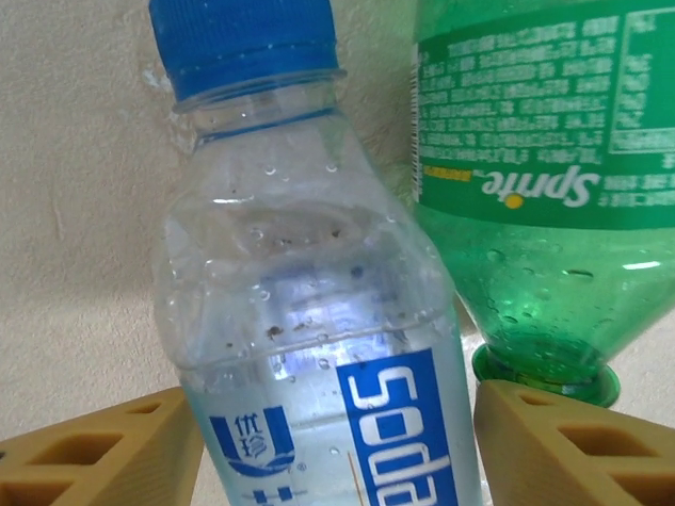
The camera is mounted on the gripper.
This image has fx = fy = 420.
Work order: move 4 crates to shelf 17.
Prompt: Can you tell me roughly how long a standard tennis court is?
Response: A standard tennis court is about 23.8 metres long.

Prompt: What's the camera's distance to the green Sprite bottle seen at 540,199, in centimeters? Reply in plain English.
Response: The estimated depth of the green Sprite bottle seen at 540,199 from the camera is 6.4 centimeters.

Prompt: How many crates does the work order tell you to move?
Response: The work order says to move 4 crates.

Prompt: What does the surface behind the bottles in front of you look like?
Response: It is a plain, pale beige surface with a slightly rough texture.

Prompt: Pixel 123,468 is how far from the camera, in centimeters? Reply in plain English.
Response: Pixel 123,468 is at a depth of 6.3 centimeters.

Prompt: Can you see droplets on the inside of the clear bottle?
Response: Yes, there are droplets.

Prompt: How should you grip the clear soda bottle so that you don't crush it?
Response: Gently, around its body

